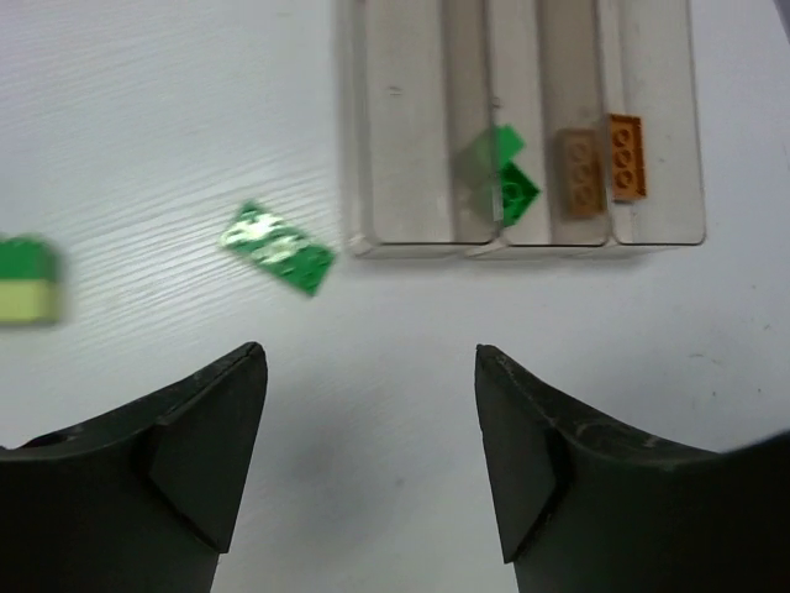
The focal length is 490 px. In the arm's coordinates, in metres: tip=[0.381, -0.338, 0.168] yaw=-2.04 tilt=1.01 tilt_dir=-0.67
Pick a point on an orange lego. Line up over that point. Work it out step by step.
Orange lego: at (630, 179)
Spot straight below the gripper: (300, 351)
Offset right in the picture ~ 0.229 m
Offset up in the picture ~ 0.124 m
Picture right, in the arm's axes = (cos(yaw), sin(yaw)) = (cos(-2.04), sin(-2.04)) = (-0.452, -0.892)
Picture up, in the arm's axes = (-sin(yaw), cos(yaw)) = (0.892, -0.452)
Move = offset right * picture right + offset up * picture up = 0.229 * (-0.452, -0.892) + 0.124 * (0.892, -0.452) = (0.007, -0.260) m
Goal = tip + move = (0.381, -0.338) + (0.007, -0.260) = (0.388, -0.598) m
Length of the move = sqrt(0.007**2 + (-0.260)**2) = 0.260 m
Lined up to begin with (within 0.02 m)? 0.260 >= 0.02, so no
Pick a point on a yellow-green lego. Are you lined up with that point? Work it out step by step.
Yellow-green lego: at (29, 260)
Spot straight below the gripper: (300, 351)
Offset right in the picture ~ -0.142 m
Offset up in the picture ~ 0.047 m
Picture right, in the arm's axes = (cos(yaw), sin(yaw)) = (cos(-2.04), sin(-2.04)) = (-0.452, -0.892)
Picture up, in the arm's axes = (-sin(yaw), cos(yaw)) = (0.892, -0.452)
Move = offset right * picture right + offset up * picture up = -0.142 * (-0.452, -0.892) + 0.047 * (0.892, -0.452) = (0.106, 0.105) m
Goal = tip + move = (0.381, -0.338) + (0.106, 0.105) = (0.487, -0.233) m
Length of the move = sqrt(0.106**2 + 0.105**2) = 0.149 m
Lined up (within 0.02 m)? 0.149 >= 0.02, so no
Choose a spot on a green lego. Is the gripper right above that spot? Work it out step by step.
Green lego: at (259, 235)
Spot straight below the gripper: (300, 351)
Offset right in the picture ~ -0.026 m
Offset up in the picture ~ 0.070 m
Picture right, in the arm's axes = (cos(yaw), sin(yaw)) = (cos(-2.04), sin(-2.04)) = (-0.452, -0.892)
Picture up, in the arm's axes = (-sin(yaw), cos(yaw)) = (0.892, -0.452)
Move = offset right * picture right + offset up * picture up = -0.026 * (-0.452, -0.892) + 0.070 * (0.892, -0.452) = (0.074, -0.008) m
Goal = tip + move = (0.381, -0.338) + (0.074, -0.008) = (0.455, -0.346) m
Length of the move = sqrt(0.074**2 + (-0.008)**2) = 0.074 m
Lined up (within 0.02 m)? 0.074 >= 0.02, so no
